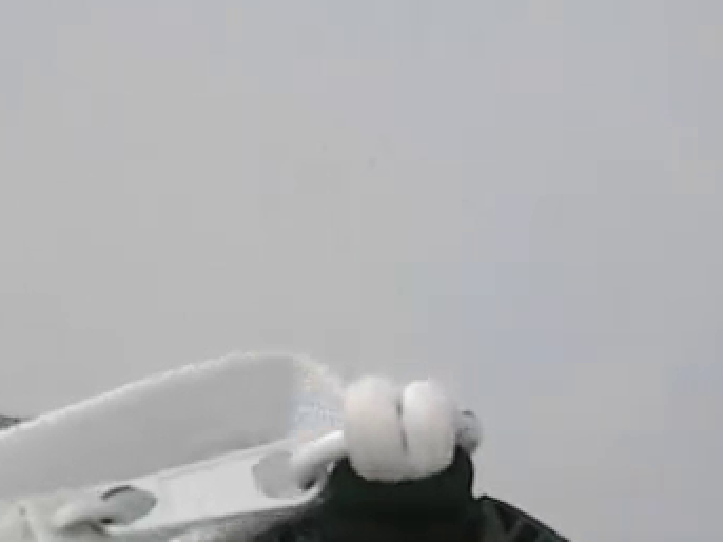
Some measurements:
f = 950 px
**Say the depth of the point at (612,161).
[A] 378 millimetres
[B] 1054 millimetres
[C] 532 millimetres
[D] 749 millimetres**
A

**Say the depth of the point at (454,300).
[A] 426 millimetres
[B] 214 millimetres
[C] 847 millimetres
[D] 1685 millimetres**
A

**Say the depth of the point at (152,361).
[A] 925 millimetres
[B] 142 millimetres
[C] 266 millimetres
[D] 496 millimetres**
D

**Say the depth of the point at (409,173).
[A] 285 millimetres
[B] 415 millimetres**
B

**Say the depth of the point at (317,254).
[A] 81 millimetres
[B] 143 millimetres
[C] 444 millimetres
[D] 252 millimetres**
C

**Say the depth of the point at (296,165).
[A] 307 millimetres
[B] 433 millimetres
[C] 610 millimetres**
B

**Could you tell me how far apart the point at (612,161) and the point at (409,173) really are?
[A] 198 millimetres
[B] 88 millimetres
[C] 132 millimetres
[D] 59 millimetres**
B

